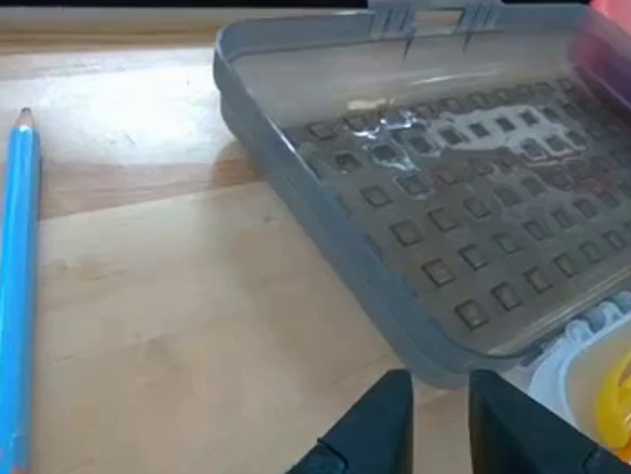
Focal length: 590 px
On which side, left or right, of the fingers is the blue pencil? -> Left.
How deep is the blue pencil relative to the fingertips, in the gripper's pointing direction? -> Approx. 1.3 cm.
